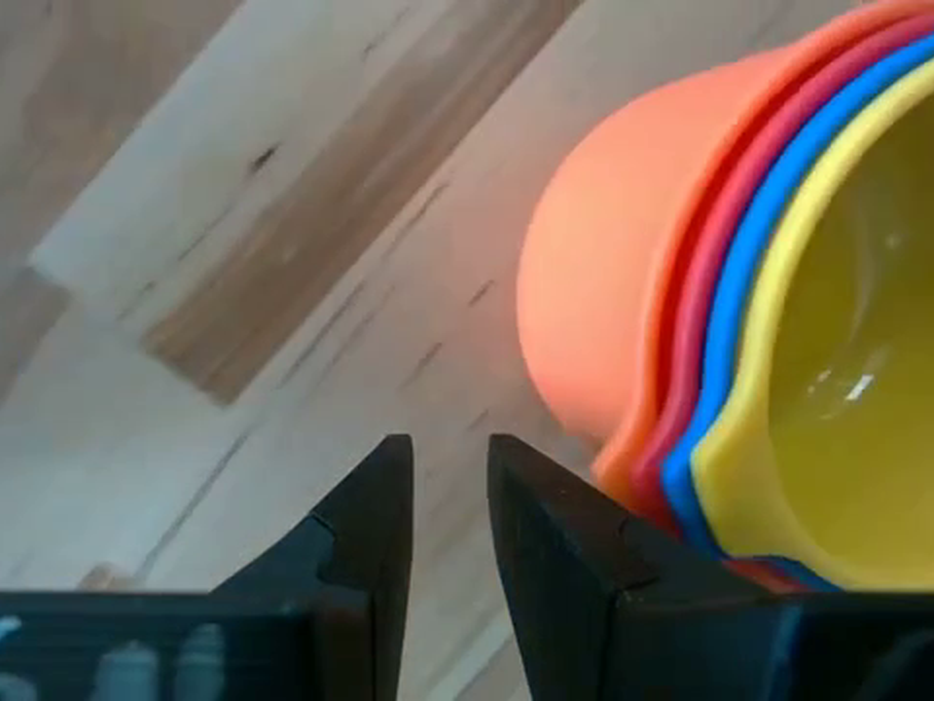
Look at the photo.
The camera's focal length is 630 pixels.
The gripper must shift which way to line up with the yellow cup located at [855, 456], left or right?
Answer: right
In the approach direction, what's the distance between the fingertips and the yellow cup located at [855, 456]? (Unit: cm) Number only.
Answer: 0.8
